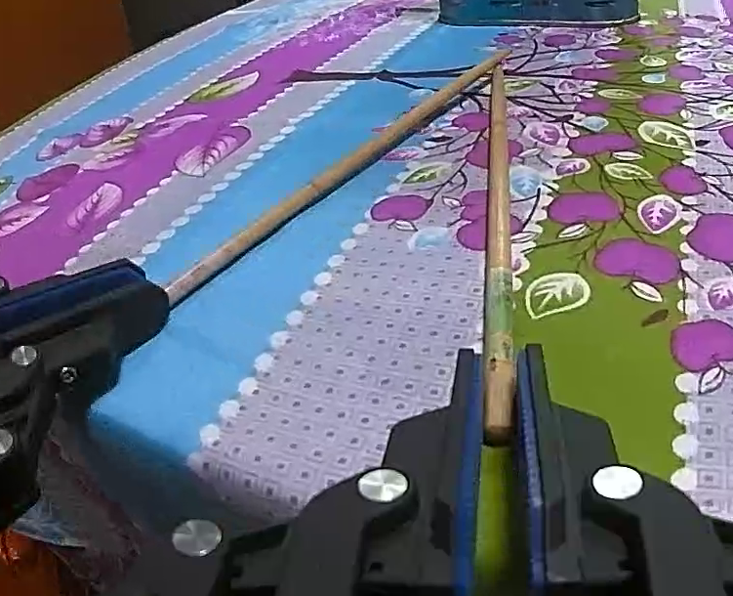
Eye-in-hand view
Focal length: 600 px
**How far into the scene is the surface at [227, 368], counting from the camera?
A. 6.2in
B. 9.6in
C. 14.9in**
A

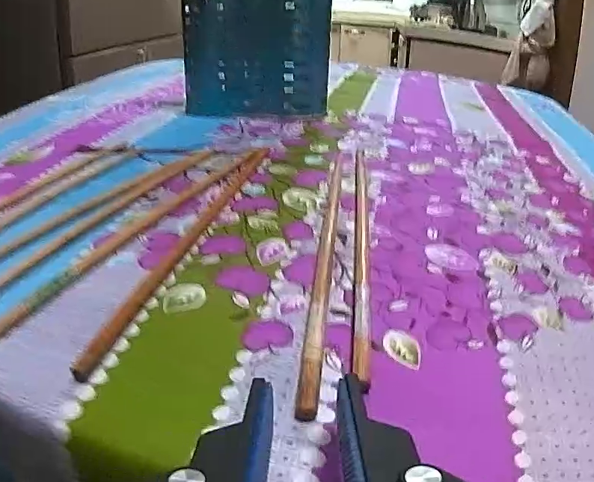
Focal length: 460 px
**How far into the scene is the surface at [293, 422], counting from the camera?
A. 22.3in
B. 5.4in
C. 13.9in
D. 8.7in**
B

